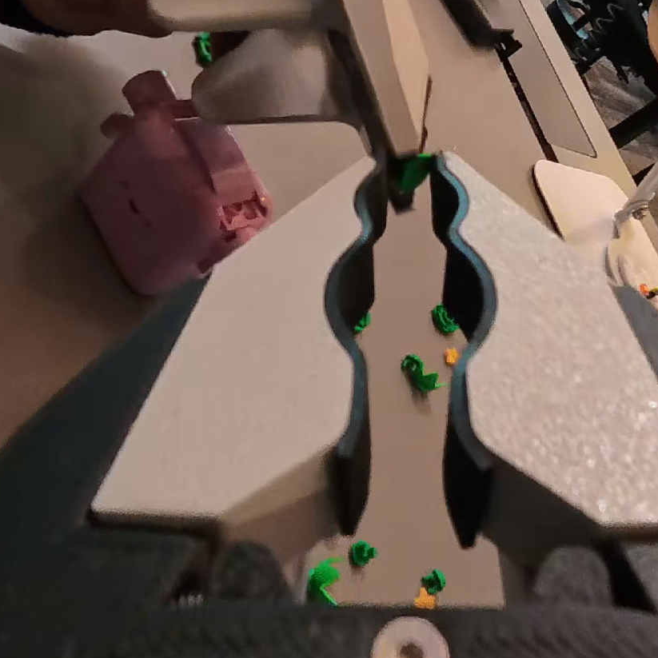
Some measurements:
camera-to-pixel (389,166) distance	0.138 meters
camera-to-pixel (227,502) distance	0.071 meters
pixel (169,433) range from camera	0.078 meters
camera range to pixel (463,506)	0.081 meters
range offset pixel (237,159) behind pixel (160,650)	0.149 meters
pixel (569,444) z-depth	0.072 meters
